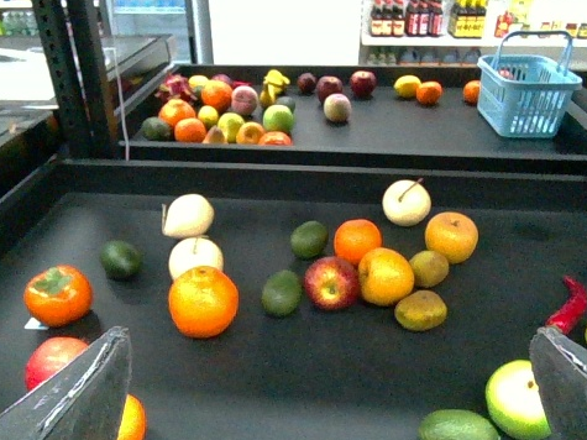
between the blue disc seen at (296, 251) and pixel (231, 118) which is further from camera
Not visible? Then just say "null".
null
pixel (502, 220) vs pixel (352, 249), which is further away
pixel (502, 220)
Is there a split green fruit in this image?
no
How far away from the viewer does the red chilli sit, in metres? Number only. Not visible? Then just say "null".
0.739
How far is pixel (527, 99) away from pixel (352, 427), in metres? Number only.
1.150
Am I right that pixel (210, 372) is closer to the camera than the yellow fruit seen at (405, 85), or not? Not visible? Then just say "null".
yes
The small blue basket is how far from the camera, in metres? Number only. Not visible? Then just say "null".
1.366
